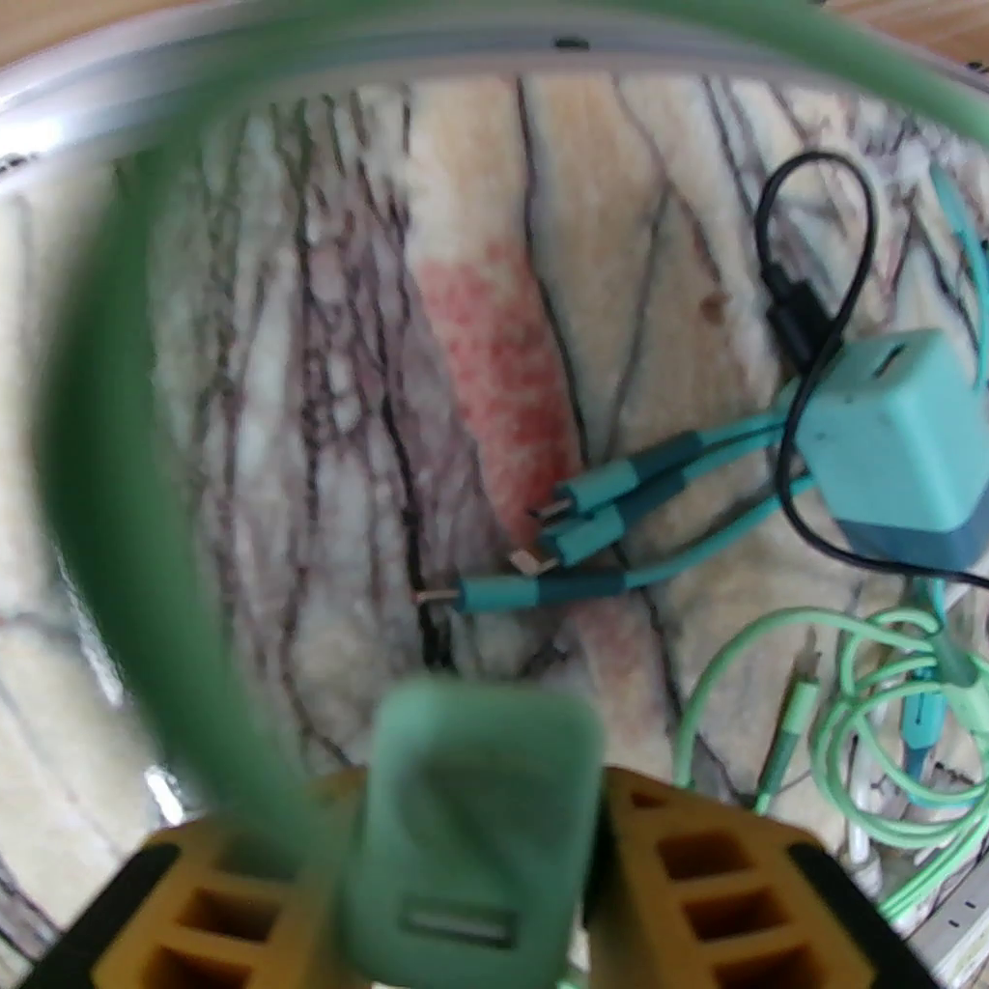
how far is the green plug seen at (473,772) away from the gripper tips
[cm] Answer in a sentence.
From the end effector fingertips to the green plug seen at (473,772) it is 2.4 cm.

